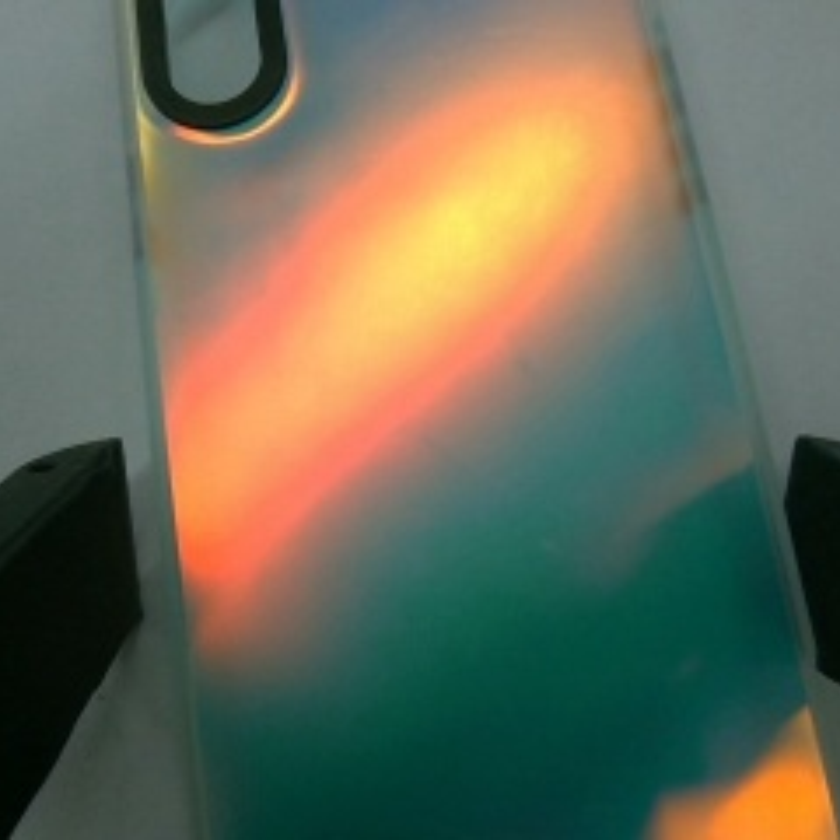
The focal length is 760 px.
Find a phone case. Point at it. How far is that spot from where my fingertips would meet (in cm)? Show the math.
Where the fingertips would meet: pixel (456, 471), depth ≈ 11.4 cm
Phone case: pixel (491, 652), depth ≈ 8.7 cm
Ahead = object depth - fingertip depth = 8.7 - 11.4 = -2.7 cm
Right of the fingertips ≈ 0.2 cm
Down from the fingertips ≈ 1.9 cm
Distance = sqrt(ahead^2 + right^2 + down^2) = sqrt((-2.7)^2 + 0.2^2 + 1.9^2) = 3.3 cm
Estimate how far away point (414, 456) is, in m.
0.092
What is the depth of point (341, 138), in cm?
11.2
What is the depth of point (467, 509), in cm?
9.0
